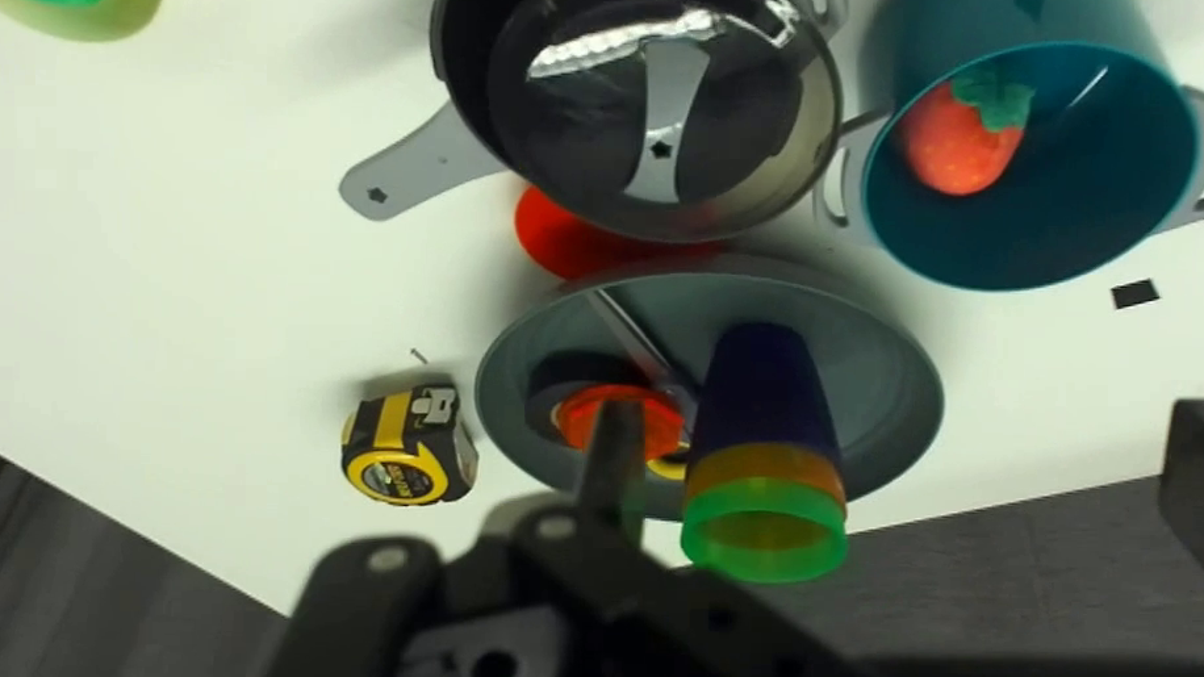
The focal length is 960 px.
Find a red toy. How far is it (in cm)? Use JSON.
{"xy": [956, 145], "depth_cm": 36.2}
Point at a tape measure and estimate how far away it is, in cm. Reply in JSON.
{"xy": [410, 444], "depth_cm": 54.5}
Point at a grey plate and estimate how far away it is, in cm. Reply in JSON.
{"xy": [907, 398], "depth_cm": 52.1}
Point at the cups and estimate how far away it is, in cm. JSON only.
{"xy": [766, 406], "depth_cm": 45.8}
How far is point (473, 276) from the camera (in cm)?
50.4
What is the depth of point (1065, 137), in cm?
40.4
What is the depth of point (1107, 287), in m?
0.492
